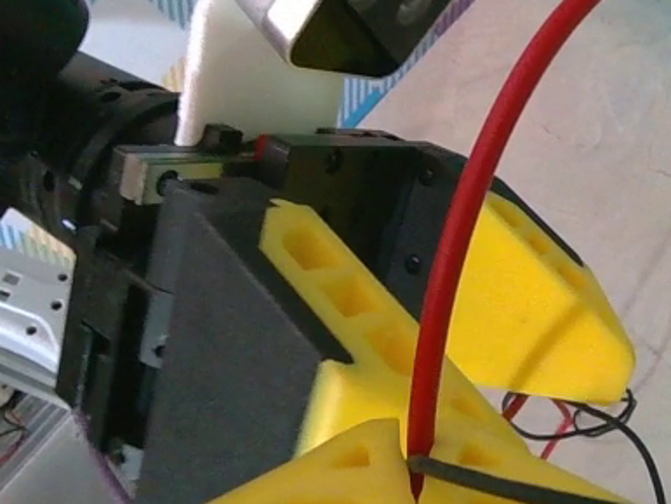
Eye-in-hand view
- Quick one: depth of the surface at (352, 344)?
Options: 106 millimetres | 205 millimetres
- 106 millimetres
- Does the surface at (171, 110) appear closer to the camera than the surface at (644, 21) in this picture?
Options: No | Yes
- Yes
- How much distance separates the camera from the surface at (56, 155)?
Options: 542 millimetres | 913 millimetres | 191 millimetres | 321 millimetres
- 191 millimetres
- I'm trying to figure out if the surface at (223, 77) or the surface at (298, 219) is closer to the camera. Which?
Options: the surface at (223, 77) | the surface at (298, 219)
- the surface at (298, 219)
